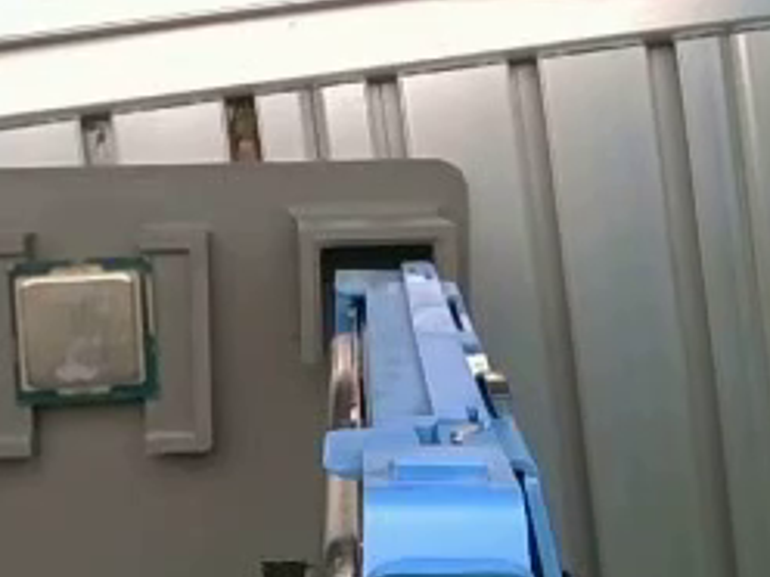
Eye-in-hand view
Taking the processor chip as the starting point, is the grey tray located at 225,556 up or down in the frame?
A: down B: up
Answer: A
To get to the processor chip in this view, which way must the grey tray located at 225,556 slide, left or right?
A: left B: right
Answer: A
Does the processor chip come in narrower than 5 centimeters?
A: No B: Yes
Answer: B
